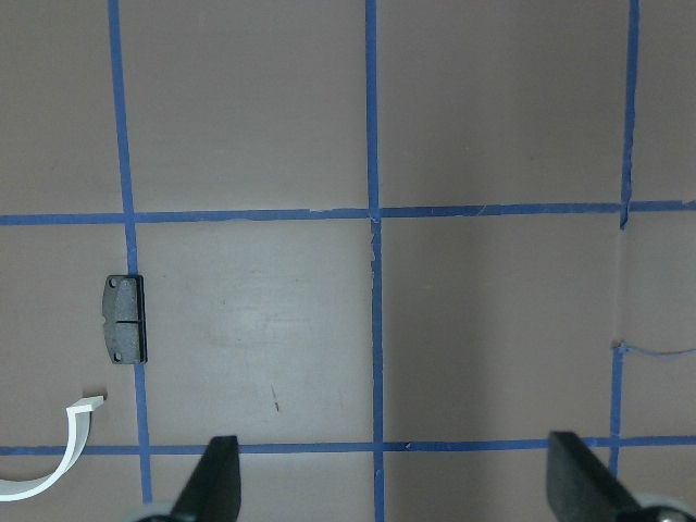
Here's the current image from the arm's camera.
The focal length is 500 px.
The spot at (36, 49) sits 47.8 centimetres from the camera.
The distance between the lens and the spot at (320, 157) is 48.7 centimetres.
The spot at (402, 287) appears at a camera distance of 50.1 centimetres.
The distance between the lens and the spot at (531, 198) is 48.9 centimetres.
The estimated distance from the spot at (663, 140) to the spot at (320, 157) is 32.9 centimetres.
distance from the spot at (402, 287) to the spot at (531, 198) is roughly 15.1 centimetres
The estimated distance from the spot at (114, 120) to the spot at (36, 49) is 9.8 centimetres.
